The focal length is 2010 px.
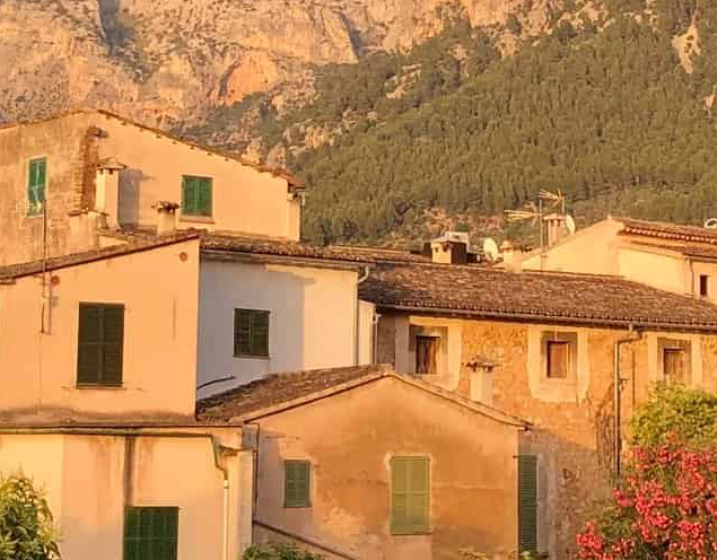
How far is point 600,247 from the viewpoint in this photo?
51815 millimetres

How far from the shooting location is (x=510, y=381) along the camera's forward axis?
142ft

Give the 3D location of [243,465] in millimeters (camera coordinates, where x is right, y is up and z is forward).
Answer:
(-2004, -3230, 35024)

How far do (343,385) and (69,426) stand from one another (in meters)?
5.26

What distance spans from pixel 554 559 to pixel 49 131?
16.8 metres

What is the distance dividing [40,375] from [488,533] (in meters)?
9.17

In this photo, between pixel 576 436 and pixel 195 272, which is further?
pixel 576 436

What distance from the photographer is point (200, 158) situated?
48.8 metres

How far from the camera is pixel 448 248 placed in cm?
5254

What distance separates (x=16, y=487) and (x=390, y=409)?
2380 centimetres

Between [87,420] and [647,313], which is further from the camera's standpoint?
[647,313]

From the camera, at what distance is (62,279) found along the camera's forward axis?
35.2m

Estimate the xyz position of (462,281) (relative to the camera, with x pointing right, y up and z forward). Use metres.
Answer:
(2.34, -0.04, 45.12)

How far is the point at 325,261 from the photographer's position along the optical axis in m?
41.2

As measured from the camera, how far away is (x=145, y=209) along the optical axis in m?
47.3

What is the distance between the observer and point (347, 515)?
36.6 m

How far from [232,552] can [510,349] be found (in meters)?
10.8

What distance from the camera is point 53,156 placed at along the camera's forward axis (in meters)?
48.9

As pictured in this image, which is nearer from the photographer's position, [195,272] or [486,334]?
[195,272]

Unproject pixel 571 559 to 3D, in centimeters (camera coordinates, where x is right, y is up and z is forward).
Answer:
(376, -492, 3542)

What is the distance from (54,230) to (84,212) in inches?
89.7
